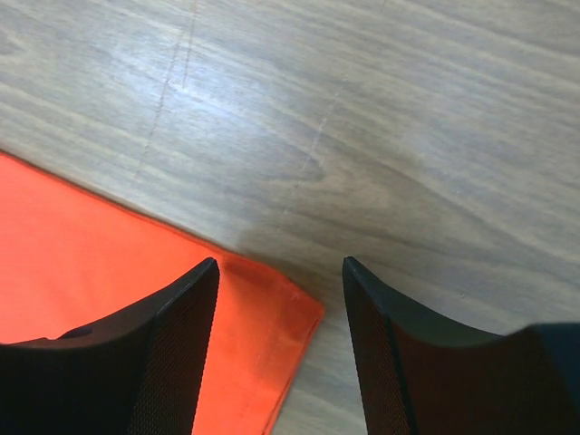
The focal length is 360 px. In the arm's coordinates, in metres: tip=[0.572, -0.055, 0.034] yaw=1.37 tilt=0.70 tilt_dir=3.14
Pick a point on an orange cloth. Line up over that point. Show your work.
Orange cloth: at (82, 257)
Where the gripper would land: (284, 258)
Offset right in the image ~ -0.106 m
Offset up in the image ~ -0.005 m
Image right, in the arm's axes = (cos(yaw), sin(yaw)) = (cos(1.37), sin(1.37)) = (0.199, 0.980)
Image up, in the arm's axes = (-sin(yaw), cos(yaw)) = (-0.980, 0.199)
Move = offset right * image right + offset up * image up = -0.106 * (0.199, 0.980) + (-0.005) * (-0.980, 0.199) = (-0.016, -0.105) m
Target = tip + move = (0.572, -0.055) + (-0.016, -0.105) = (0.556, -0.160) m
Distance to move = sqrt((-0.016)**2 + (-0.105)**2) = 0.106 m
Lined up to begin with (within 0.02 m)? 0.106 >= 0.02, so no
